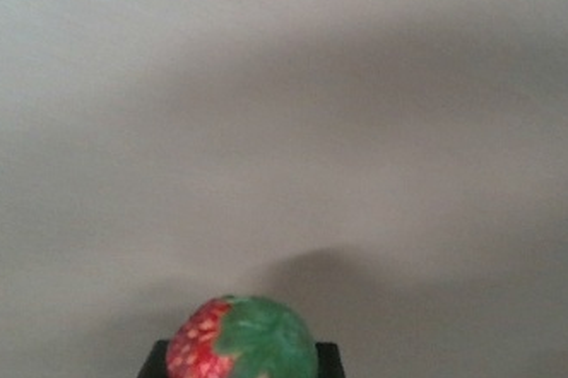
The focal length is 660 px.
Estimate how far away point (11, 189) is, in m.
0.177
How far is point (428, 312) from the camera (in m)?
0.181
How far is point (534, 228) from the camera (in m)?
0.175
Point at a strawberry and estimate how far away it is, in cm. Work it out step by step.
Location: (242, 356)
Edge pixels: (168, 377), (315, 377)
Size in the image = 315 − 168 = 147 px
Physical size ≈ 2.9 cm
Depth = focal length × physical size ÷ size in the image = 660 × 2.9 ÷ 147 = 13.0 cm
